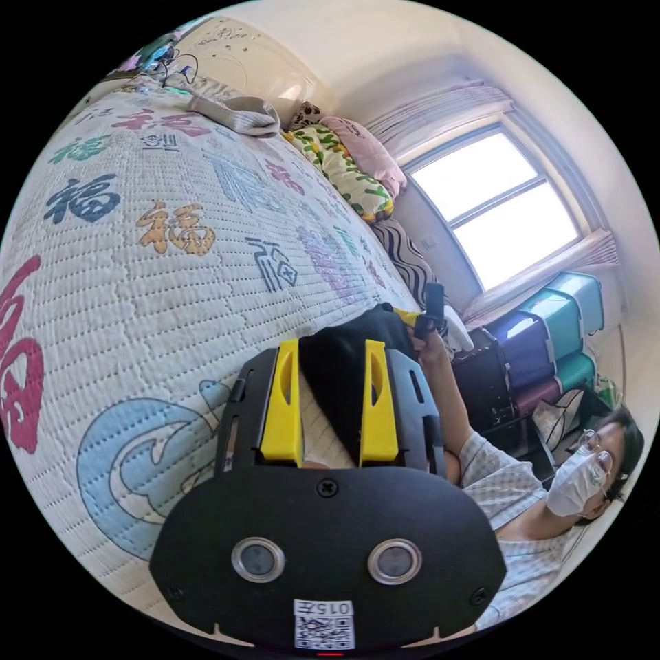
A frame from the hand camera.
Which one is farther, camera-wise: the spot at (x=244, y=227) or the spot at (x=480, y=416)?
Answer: The spot at (x=480, y=416).
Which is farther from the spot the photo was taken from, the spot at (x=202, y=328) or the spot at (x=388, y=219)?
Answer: The spot at (x=388, y=219).
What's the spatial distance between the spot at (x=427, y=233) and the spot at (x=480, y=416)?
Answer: 1.643 meters.
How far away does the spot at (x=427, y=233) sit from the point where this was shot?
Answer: 1.559 meters.
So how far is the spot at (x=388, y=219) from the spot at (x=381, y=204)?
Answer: 0.287 meters.
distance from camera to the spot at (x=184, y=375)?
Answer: 0.099 meters.
